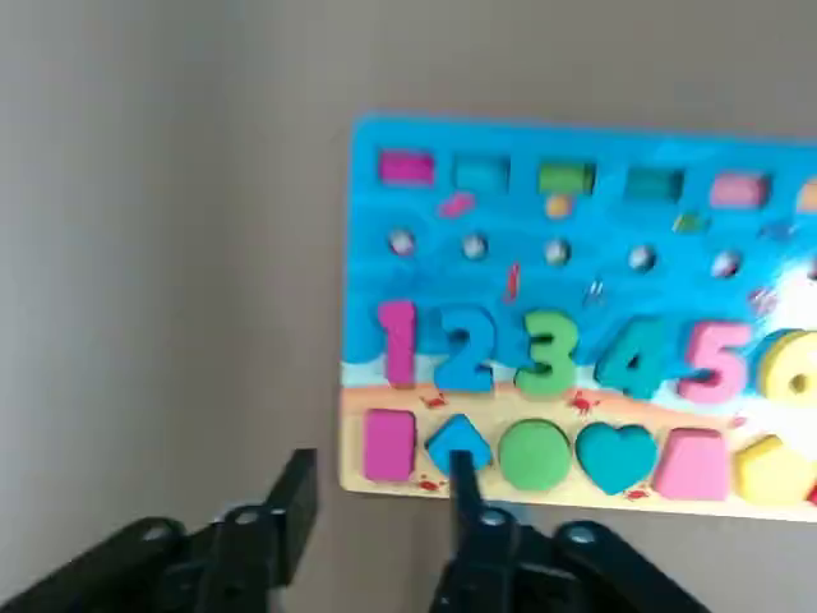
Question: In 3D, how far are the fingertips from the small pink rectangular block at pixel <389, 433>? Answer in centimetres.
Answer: 8.1 centimetres.

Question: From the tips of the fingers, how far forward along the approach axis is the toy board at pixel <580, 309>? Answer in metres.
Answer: 0.078 metres.

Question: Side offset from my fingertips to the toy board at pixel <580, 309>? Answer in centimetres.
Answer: 8.5 centimetres right.

